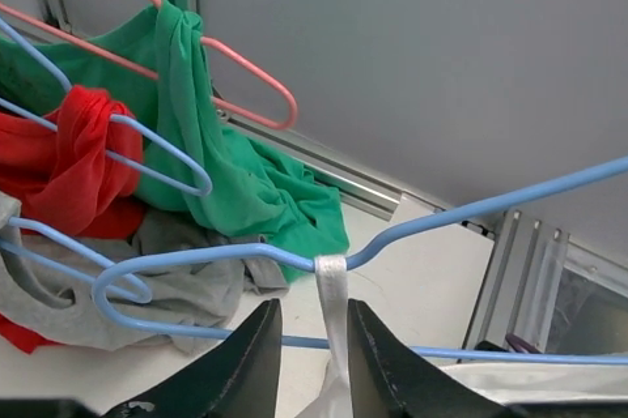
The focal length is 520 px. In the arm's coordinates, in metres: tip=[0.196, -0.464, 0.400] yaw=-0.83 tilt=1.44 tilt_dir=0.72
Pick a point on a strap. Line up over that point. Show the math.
Strap: pixel (334, 289)
Where the gripper would land: (312, 311)
Error right in the image ≈ 0.006 m
Error up in the image ≈ 0.003 m
Image right, in the arm's axes = (cos(yaw), sin(yaw)) = (cos(-0.83), sin(-0.83)) = (0.675, -0.738)
Image up, in the arm's axes = (-sin(yaw), cos(yaw)) = (0.738, 0.675)
Move = error right × image right + error up × image up = 0.006 × (0.675, -0.738) + 0.003 × (0.738, 0.675) = (0.006, -0.002) m
New position = tip + move = (0.196, -0.464) + (0.006, -0.002) = (0.202, -0.466) m
Length of the move = √(0.006² + (-0.002)²) = 0.006 m
Already lined up (within 0.02 m)? 0.006 < 0.02, so yes
